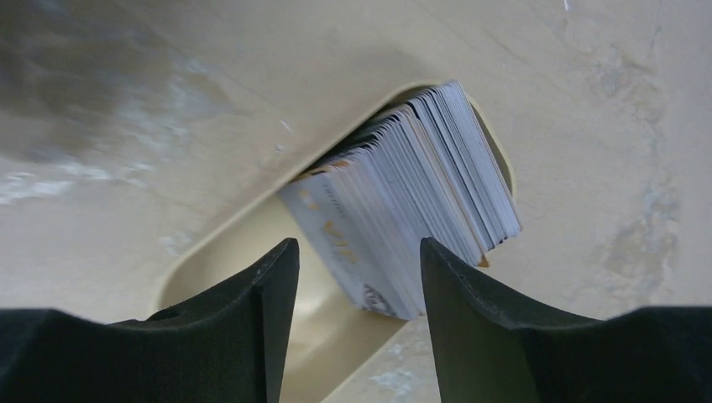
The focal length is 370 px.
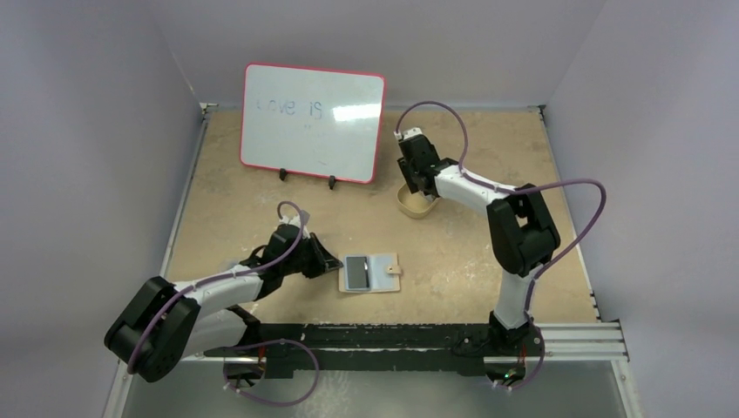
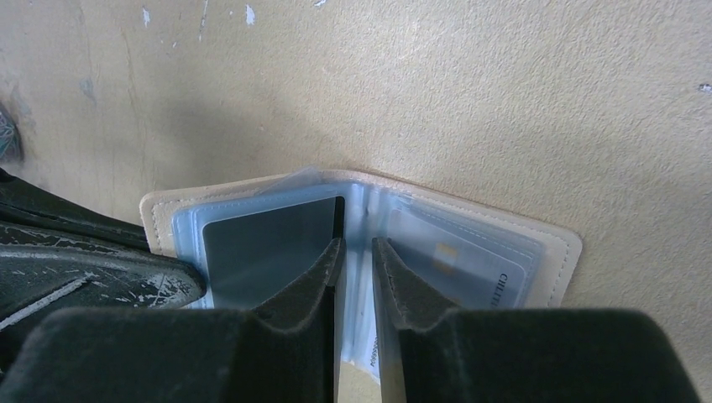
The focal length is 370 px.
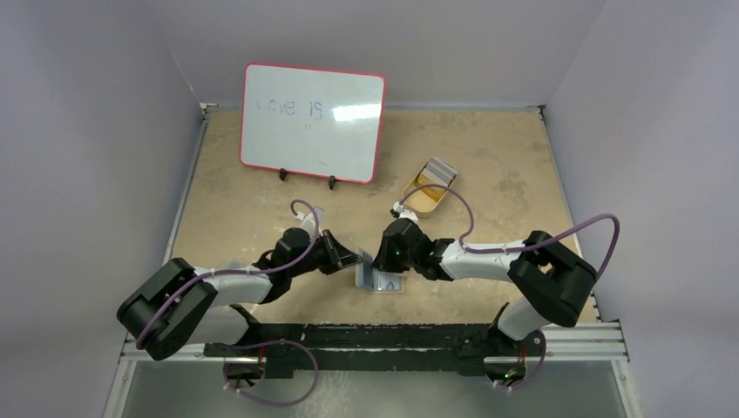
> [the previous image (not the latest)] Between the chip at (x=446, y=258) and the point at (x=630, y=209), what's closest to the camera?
point at (x=630, y=209)
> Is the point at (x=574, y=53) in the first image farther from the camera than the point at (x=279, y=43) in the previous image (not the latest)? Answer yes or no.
yes
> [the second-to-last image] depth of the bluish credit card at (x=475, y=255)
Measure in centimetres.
13.2
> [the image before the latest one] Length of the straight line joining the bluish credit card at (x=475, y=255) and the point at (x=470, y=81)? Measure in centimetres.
6.0
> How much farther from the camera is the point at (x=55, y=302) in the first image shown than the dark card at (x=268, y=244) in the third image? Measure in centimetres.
3.6
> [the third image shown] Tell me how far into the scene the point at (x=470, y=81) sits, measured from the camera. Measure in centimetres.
11.4
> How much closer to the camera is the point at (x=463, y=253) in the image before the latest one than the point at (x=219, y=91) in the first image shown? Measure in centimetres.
4.9
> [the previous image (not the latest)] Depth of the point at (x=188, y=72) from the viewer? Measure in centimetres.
17.7
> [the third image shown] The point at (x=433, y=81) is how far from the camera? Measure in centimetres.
12.0
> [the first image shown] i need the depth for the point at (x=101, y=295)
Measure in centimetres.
17.9
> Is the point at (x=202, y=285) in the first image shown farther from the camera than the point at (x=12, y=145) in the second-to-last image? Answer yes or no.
no
